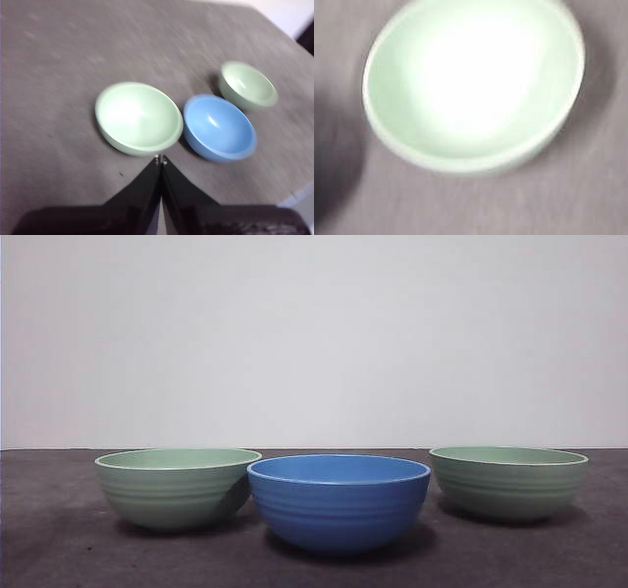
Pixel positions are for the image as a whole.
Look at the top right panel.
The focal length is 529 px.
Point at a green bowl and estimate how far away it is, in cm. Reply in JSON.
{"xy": [473, 71], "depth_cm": 38.0}
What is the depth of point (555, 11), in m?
0.329
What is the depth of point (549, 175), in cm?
34.4
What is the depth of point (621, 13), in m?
0.374
